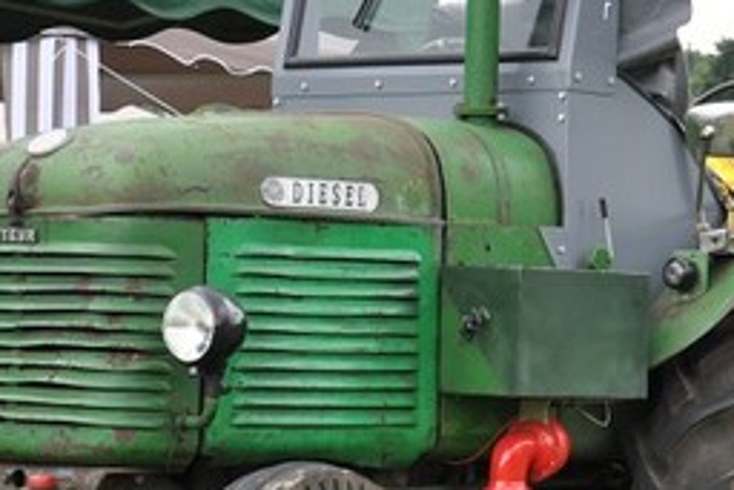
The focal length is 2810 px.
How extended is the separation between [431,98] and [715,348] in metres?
0.88

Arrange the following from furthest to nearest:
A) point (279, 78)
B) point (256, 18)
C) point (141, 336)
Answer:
1. point (256, 18)
2. point (279, 78)
3. point (141, 336)

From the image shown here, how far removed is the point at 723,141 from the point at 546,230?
18.6 inches

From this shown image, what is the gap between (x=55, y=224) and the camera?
19.1 ft

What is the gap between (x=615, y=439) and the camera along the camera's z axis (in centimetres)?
646

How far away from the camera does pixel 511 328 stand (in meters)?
5.95

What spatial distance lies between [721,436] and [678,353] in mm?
234

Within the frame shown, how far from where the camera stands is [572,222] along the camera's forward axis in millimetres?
6362

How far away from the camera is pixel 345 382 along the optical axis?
231 inches

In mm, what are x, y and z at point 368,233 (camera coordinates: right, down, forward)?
(3, -24, 5939)

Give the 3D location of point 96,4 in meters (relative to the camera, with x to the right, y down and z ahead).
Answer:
(-0.84, -0.75, 8.73)

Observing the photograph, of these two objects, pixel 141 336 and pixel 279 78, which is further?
pixel 279 78

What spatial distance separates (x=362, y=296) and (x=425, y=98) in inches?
31.7

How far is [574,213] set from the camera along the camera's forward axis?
6.37 meters

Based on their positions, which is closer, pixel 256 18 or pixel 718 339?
pixel 718 339

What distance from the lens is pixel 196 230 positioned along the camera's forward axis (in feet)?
18.8

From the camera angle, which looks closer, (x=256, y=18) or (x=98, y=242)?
(x=98, y=242)

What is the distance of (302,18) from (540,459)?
1.40 meters

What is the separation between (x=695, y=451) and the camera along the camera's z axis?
616 cm

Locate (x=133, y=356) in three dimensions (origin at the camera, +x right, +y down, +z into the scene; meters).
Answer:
(-0.47, 0.23, 5.67)

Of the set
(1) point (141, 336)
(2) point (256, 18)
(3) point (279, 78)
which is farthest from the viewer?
(2) point (256, 18)

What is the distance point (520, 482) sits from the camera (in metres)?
6.05

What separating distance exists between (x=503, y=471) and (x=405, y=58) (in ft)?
3.67
